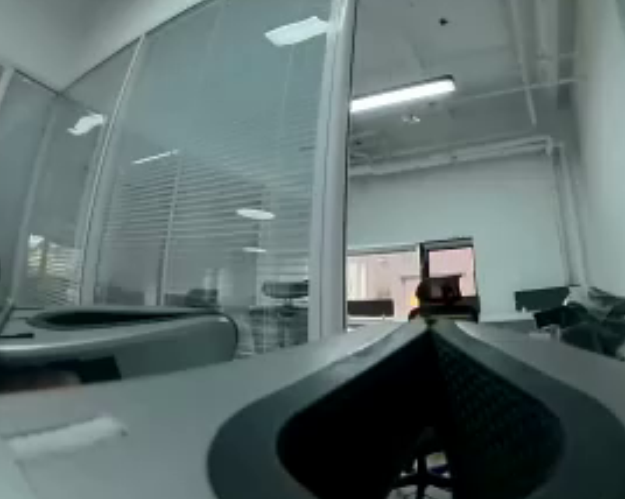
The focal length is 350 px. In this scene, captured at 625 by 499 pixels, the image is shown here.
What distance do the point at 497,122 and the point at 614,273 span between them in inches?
103.27

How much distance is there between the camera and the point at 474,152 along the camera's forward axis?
418.5 centimetres

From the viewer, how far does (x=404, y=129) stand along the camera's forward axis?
4.944 metres

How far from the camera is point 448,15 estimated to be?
9.124ft

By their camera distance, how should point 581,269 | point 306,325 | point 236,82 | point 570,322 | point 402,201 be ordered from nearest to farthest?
point 306,325 → point 236,82 → point 570,322 → point 581,269 → point 402,201

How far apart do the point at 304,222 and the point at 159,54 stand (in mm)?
1349

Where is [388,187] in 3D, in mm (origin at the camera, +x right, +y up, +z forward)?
(1118, 918, 5255)

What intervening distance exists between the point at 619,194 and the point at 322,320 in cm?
265.9

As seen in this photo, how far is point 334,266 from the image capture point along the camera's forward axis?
0.884 meters

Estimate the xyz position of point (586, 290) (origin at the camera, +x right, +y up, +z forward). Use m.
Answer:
(1.843, -0.396, 2.009)

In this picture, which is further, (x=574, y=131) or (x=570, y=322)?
(x=574, y=131)

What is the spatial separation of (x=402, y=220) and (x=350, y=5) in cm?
429.8

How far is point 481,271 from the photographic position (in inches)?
170.24

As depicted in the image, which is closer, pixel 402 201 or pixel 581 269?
pixel 581 269

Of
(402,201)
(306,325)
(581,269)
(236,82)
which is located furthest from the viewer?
(402,201)

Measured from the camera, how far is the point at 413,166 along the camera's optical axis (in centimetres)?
472.2

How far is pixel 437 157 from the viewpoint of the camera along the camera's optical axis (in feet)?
14.765

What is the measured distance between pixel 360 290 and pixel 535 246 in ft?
8.919

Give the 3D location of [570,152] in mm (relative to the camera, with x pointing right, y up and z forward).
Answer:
(3304, 1147, 3627)

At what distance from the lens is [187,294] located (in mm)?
1236

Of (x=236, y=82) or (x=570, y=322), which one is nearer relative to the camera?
(x=236, y=82)

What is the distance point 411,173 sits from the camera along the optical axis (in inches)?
197.60

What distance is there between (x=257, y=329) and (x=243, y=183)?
43.4 centimetres
